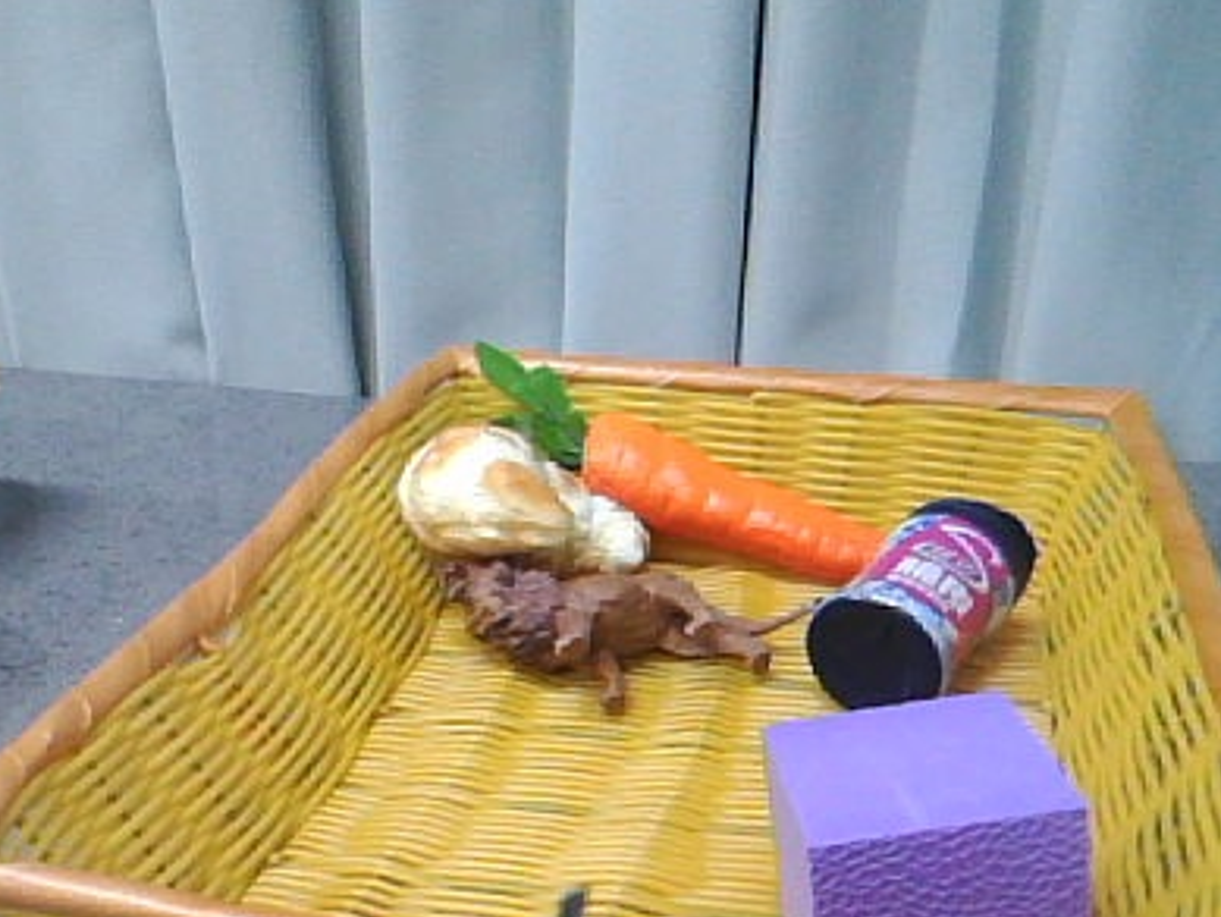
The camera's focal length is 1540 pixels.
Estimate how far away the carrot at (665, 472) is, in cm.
59.5
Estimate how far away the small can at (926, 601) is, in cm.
53.1
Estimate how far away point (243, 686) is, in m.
0.457
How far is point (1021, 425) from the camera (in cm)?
59.4
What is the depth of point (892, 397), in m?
0.603
